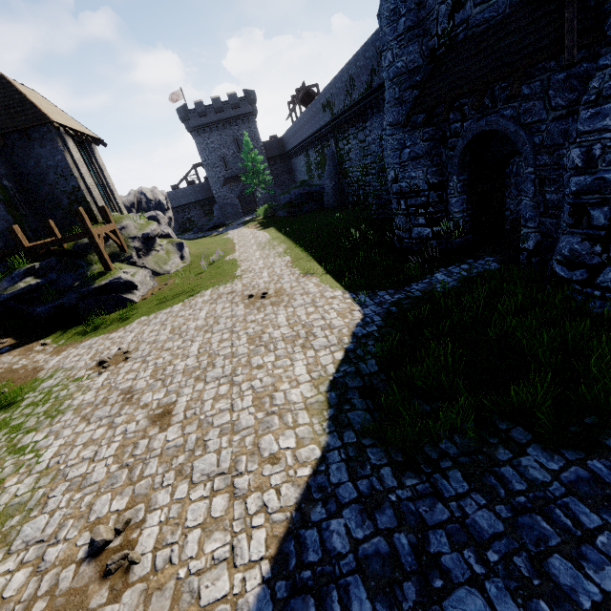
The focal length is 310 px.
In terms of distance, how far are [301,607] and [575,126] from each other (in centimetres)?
960

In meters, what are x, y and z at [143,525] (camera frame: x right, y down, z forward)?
(-2.32, 3.16, 4.38)

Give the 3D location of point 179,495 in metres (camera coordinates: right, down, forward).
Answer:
(-1.93, 2.91, 4.69)

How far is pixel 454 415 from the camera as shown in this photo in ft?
16.4

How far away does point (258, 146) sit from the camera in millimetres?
48938

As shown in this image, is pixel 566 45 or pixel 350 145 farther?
pixel 350 145

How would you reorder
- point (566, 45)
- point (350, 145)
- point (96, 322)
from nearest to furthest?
point (566, 45) < point (96, 322) < point (350, 145)

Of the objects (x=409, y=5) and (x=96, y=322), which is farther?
(x=96, y=322)

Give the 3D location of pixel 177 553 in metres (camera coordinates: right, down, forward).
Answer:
(-1.65, 3.19, 3.93)

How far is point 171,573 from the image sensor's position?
3734mm

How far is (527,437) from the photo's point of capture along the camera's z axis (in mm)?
4562

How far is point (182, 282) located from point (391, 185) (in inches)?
481

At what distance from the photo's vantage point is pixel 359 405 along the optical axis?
5832 millimetres

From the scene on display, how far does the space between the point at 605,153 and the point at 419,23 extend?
825 centimetres

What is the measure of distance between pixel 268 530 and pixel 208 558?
0.79 m

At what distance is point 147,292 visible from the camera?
17.2 metres

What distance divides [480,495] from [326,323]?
216 inches

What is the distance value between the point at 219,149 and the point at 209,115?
453 cm

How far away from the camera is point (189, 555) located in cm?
389

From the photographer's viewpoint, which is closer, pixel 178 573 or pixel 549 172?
pixel 178 573

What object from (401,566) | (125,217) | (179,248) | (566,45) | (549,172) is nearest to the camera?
(401,566)

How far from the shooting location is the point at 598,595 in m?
2.93

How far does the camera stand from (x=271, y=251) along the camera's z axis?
19453mm
